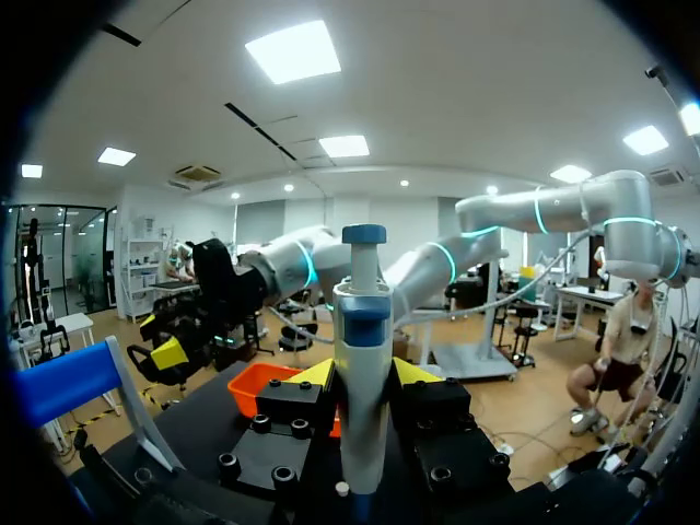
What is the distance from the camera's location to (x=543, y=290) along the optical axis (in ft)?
10.213

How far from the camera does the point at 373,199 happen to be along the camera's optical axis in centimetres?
521.5

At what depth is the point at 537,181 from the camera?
314.8 cm

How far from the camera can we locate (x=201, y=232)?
15.148 feet

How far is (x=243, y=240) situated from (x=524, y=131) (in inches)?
256.19

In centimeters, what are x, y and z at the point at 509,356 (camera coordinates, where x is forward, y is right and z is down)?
(216.1, 170.1, 94.8)

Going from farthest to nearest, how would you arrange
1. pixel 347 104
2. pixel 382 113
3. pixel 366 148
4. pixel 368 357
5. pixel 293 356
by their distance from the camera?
pixel 366 148, pixel 293 356, pixel 382 113, pixel 347 104, pixel 368 357

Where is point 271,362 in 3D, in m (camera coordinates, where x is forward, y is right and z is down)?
(2.224, -0.954, 0.950)

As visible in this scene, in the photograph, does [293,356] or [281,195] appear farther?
[281,195]

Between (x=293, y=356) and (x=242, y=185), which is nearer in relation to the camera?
(x=293, y=356)

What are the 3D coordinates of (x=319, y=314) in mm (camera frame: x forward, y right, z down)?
(3736, -677, 670)

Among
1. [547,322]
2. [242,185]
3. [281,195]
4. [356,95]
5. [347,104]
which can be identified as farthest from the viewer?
[281,195]

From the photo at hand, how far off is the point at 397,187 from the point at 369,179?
0.735 metres

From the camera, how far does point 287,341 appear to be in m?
1.865

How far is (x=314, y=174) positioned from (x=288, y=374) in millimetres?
3837

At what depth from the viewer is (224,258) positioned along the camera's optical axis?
24.8 centimetres

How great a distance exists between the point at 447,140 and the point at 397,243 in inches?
115.09

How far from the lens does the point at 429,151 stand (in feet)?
9.627

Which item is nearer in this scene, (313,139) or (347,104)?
(347,104)

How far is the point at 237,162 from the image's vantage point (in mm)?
3032

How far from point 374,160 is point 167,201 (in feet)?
13.910

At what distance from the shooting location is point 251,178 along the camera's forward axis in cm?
375.0

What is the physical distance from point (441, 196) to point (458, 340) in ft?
11.277
